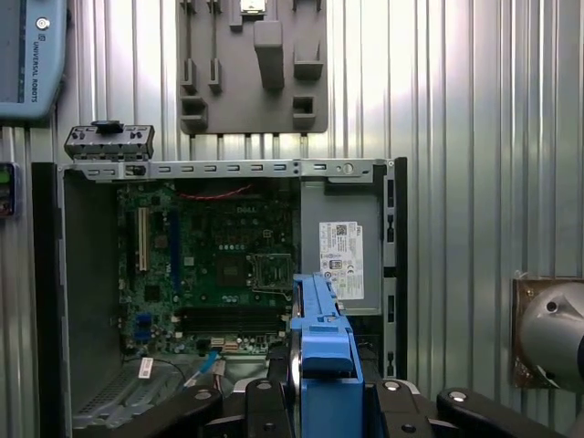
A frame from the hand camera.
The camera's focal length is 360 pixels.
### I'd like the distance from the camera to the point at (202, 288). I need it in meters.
About 0.498 m.

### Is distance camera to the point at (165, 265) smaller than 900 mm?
Yep

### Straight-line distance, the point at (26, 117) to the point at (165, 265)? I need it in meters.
I'd say 0.272 m.

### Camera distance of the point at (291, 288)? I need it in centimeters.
It's about 49.1 cm away.

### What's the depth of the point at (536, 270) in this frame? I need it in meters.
Depth: 0.518 m.

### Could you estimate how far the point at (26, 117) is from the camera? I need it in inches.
18.9 in, roughly.

